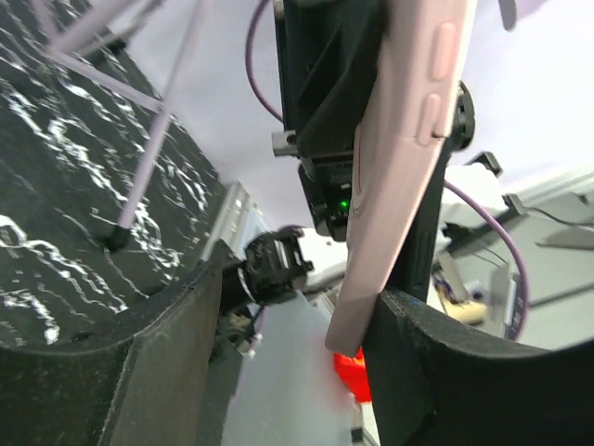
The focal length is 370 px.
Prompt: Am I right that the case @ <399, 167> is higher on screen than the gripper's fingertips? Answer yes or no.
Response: Yes.

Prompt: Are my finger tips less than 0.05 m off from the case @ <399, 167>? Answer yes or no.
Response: No.

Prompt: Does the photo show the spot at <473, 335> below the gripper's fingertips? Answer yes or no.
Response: Yes.

